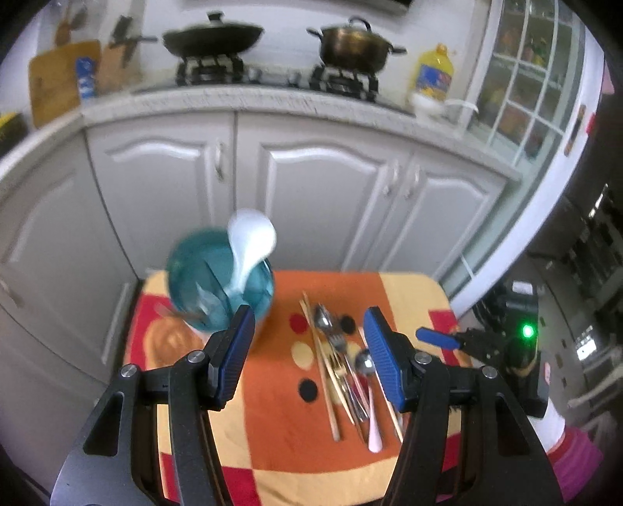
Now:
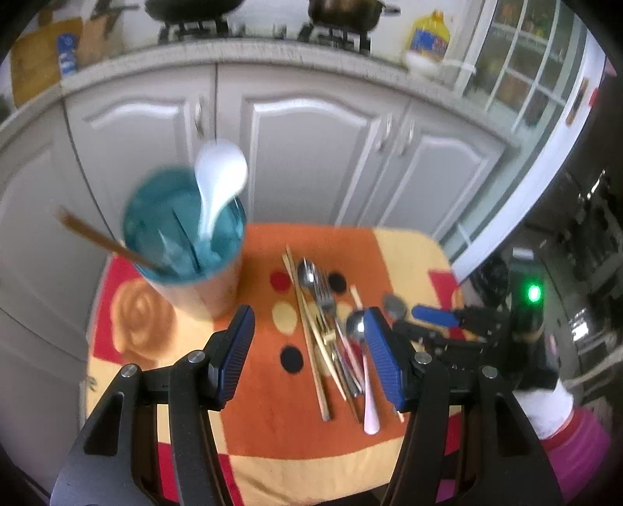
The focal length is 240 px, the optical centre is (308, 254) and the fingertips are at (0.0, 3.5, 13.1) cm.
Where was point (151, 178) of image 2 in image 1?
[189, 235]
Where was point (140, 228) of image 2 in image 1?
[180, 279]
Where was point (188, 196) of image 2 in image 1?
[219, 252]
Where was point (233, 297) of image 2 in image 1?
[259, 338]
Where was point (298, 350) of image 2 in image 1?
[313, 382]
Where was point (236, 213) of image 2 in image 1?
[266, 273]
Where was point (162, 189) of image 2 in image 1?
[197, 244]
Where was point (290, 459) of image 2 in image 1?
[305, 473]
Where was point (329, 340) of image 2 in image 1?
[340, 374]
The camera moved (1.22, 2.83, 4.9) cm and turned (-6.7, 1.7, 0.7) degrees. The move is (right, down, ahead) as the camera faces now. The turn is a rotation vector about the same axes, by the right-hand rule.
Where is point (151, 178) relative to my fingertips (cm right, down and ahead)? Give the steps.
Match in image 1: (189, 235)
Lens distortion: too large to triangulate
Depth by eye ≈ 19.5 cm
Right of the camera ≈ -15.7 cm
Down from the camera ≈ -7.7 cm
Offset = (right, down, depth) − fingertips = (-15.7, -7.7, 19.5) − (0.0, 3.5, 13.1) = (-15.7, -11.2, 6.4) cm
Between the fingers? no
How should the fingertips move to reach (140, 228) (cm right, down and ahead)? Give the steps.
Match in image 1: (180, 279)
Lens distortion: too large to triangulate
Depth by eye ≈ 19.3 cm
Right of the camera ≈ -16.4 cm
Down from the camera ≈ -2.5 cm
Offset = (right, down, depth) − fingertips = (-16.4, -2.5, 19.3) − (0.0, 3.5, 13.1) = (-16.4, -6.0, 6.2) cm
Between the fingers? no
